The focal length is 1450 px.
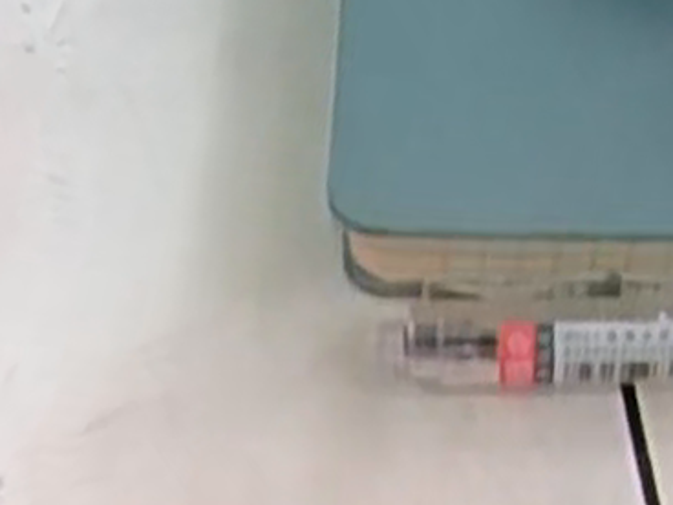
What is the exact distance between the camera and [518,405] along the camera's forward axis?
18.5 centimetres

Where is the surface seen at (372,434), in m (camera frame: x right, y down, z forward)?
(0.005, 0.023, 0.185)

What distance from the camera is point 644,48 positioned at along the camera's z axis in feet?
0.690

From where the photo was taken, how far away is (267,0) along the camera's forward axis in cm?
24.7

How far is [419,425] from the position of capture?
18.5 cm

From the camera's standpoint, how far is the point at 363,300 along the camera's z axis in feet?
0.654

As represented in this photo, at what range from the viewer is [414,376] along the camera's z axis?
18.9 cm

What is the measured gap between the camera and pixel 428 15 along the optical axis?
22.9 centimetres

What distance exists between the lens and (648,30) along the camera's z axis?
0.695 feet

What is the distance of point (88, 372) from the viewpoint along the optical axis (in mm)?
200

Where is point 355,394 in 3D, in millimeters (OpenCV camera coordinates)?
(3, 18, 189)
